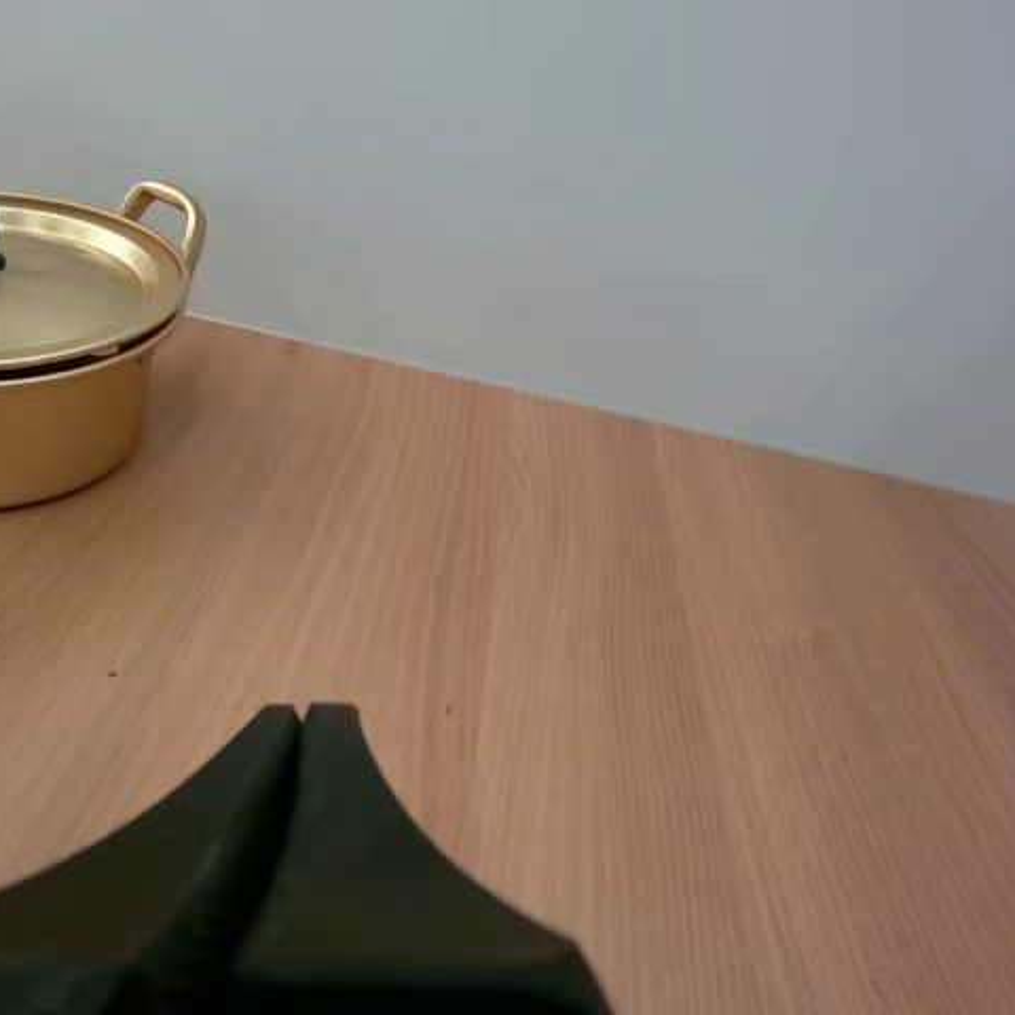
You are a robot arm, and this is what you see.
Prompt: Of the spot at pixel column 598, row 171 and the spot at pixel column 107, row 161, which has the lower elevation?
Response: spot at pixel column 107, row 161

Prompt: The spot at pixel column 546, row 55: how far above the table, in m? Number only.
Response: 0.174

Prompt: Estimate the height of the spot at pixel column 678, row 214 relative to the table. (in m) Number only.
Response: 0.117

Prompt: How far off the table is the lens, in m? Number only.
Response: 0.218

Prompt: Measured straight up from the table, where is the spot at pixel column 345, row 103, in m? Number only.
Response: 0.134

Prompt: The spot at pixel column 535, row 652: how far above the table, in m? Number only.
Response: 0.000

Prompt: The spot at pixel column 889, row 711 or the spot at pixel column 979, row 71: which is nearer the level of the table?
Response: spot at pixel column 889, row 711

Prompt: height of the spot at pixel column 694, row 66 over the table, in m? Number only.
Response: 0.183

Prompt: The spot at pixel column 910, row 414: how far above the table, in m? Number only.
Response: 0.041

